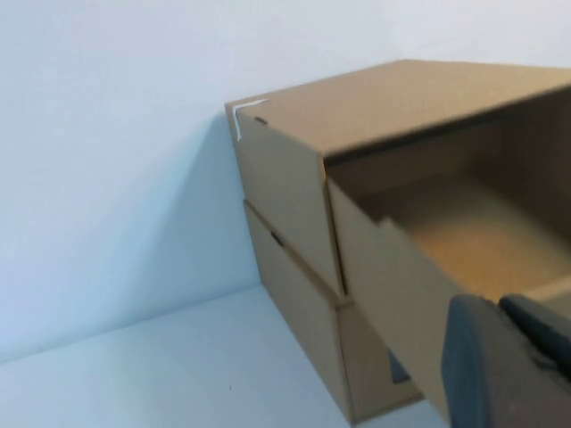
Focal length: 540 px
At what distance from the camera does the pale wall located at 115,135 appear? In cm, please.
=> 64.5 cm
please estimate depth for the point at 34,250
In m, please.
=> 0.666 m
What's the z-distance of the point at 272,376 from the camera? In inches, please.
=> 23.6 in
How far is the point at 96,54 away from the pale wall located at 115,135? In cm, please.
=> 9.1 cm
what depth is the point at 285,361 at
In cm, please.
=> 62.2 cm
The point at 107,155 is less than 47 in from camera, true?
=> yep
